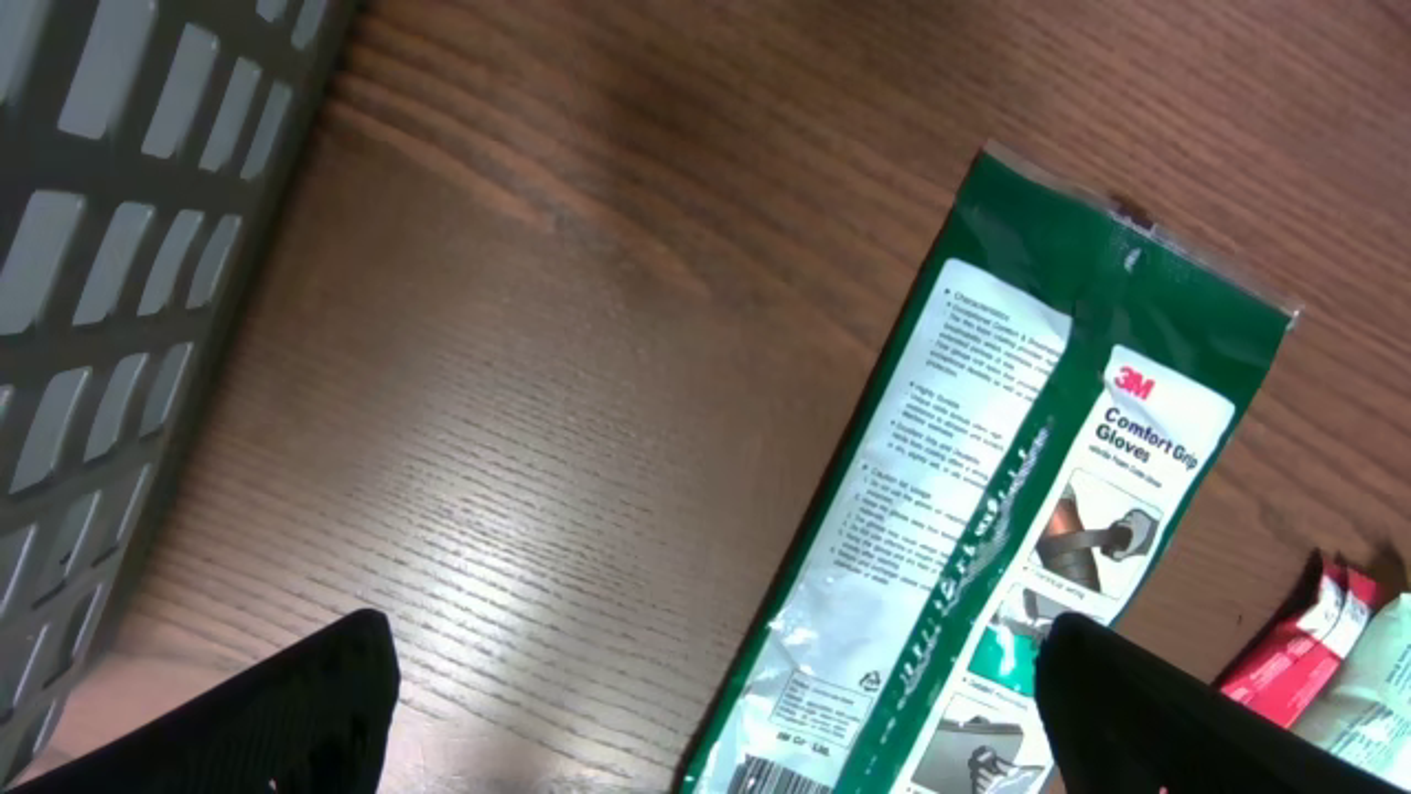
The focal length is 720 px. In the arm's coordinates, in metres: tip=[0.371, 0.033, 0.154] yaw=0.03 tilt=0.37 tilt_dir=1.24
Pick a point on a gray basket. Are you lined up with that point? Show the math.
Gray basket: at (159, 89)
Spot straight below the gripper: (645, 444)
Error right in the image ≈ -0.097 m
Error up in the image ≈ 0.087 m
Image right, in the arm's axes = (cos(yaw), sin(yaw)) = (cos(0.03), sin(0.03)) = (1.000, 0.030)
Image up, in the arm's axes = (-sin(yaw), cos(yaw)) = (-0.030, 1.000)
Move = error right * image right + error up * image up = -0.097 * (1.000, 0.030) + 0.087 * (-0.030, 1.000) = (-0.100, 0.084) m
Target = tip + move = (0.371, 0.033) + (-0.100, 0.084) = (0.271, 0.117) m
Length of the move = sqrt((-0.100)^2 + 0.084^2) = 0.131 m
Lined up (within 0.02 m)? 0.131 >= 0.02, so no
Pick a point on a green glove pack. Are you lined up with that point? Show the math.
Green glove pack: at (1081, 351)
Spot straight below the gripper: (645, 444)
Error right in the image ≈ 0.153 m
Error up in the image ≈ 0.035 m
Image right, in the arm's axes = (cos(yaw), sin(yaw)) = (cos(0.03), sin(0.03)) = (1.000, 0.030)
Image up, in the arm's axes = (-sin(yaw), cos(yaw)) = (-0.030, 1.000)
Move = error right * image right + error up * image up = 0.153 * (1.000, 0.030) + 0.035 * (-0.030, 1.000) = (0.152, 0.040) m
Target = tip + move = (0.371, 0.033) + (0.152, 0.040) = (0.523, 0.073) m
Length of the move = sqrt(0.152^2 + 0.040^2) = 0.157 m
Lined up (within 0.02 m)? 0.157 >= 0.02, so no
